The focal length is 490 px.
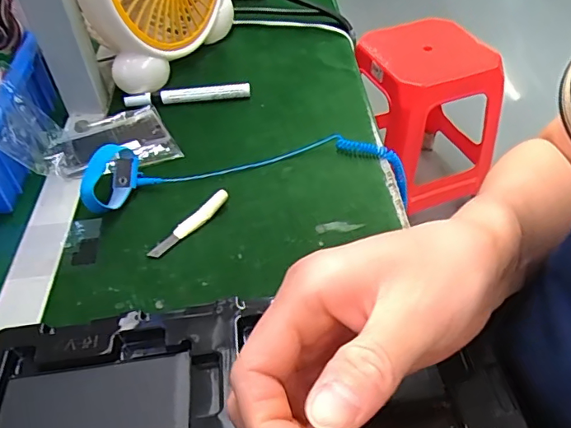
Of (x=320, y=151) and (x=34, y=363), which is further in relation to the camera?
(x=320, y=151)

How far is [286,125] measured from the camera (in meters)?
0.534

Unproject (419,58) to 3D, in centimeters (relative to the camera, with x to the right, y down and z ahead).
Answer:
(32.6, -37.8, 119.6)

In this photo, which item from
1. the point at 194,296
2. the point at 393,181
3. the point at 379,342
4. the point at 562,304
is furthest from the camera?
the point at 393,181

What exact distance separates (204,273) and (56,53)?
11.63 inches

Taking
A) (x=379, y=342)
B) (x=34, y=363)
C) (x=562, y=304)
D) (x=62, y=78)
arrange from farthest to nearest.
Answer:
(x=62, y=78) → (x=34, y=363) → (x=562, y=304) → (x=379, y=342)

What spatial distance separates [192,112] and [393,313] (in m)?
0.441

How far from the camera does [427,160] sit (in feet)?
5.267

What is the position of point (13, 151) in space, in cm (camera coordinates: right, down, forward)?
(-23.8, -5.5, 43.1)

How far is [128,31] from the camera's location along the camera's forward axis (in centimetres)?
51.8

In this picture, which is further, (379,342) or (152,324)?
(152,324)

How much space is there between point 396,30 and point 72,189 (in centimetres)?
97.0

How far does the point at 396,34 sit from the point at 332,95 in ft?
2.402

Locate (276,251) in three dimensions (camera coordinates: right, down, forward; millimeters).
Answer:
(-8, 31, 413)

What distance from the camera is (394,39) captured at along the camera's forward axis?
119.8 cm

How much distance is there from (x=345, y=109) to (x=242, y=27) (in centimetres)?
23.4

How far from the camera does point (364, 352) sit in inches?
6.39

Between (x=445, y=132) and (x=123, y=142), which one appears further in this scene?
(x=445, y=132)

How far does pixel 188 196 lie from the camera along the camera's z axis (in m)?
0.460

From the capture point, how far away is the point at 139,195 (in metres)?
0.463

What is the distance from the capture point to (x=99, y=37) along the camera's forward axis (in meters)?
0.543

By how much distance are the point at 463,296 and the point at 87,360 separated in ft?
0.665

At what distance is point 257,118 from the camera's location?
54.4 centimetres
